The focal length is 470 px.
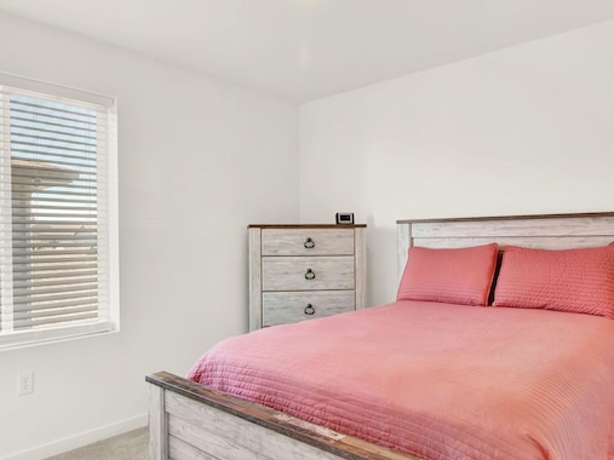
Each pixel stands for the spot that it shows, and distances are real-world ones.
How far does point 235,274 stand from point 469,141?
188 cm

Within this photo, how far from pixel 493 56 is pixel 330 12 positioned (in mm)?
1194

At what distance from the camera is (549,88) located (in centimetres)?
279

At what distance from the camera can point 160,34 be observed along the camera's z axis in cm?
268

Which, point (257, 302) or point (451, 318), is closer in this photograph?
point (451, 318)

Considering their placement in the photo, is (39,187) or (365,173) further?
(365,173)

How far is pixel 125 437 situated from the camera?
8.94ft

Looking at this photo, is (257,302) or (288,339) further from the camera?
(257,302)

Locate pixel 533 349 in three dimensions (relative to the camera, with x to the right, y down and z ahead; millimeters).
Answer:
(772, 408, 1611)

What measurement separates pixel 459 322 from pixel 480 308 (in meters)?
0.47

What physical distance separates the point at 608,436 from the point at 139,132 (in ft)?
9.16

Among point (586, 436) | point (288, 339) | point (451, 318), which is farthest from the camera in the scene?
point (451, 318)

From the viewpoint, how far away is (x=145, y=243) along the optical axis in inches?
116

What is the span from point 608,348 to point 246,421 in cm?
142

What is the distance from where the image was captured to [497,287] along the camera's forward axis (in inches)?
104

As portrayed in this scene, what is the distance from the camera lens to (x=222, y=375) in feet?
5.47

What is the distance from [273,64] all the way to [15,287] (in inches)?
80.6

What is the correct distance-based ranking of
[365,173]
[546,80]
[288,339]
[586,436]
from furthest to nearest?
[365,173]
[546,80]
[288,339]
[586,436]

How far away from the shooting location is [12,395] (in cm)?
237

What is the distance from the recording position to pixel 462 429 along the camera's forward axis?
1.11 metres

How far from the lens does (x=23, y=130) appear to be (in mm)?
2478

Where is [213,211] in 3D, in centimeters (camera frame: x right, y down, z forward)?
(-67, -13, 337)

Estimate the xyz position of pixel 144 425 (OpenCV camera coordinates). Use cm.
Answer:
(-102, 123, 291)
